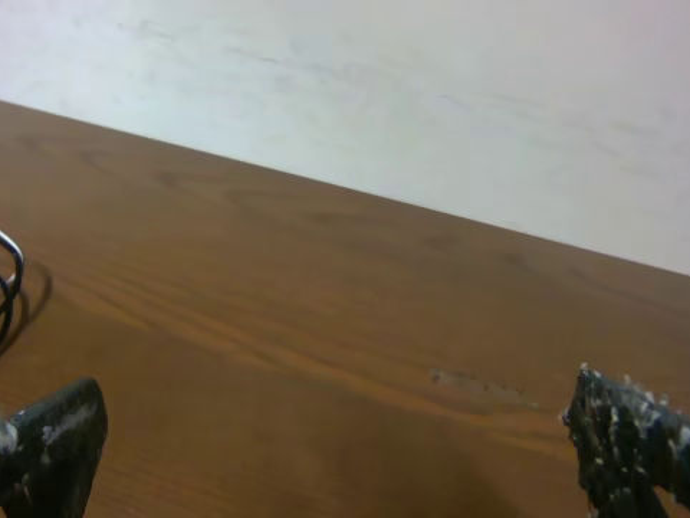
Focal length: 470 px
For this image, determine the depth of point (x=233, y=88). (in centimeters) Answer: 57 centimeters
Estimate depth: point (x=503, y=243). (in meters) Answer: 0.55 meters
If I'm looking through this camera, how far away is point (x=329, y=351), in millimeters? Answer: 350 millimeters
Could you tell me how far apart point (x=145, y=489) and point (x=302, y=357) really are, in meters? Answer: 0.13 meters
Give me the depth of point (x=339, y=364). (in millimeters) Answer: 340 millimeters
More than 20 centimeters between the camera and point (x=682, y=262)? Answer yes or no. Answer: yes
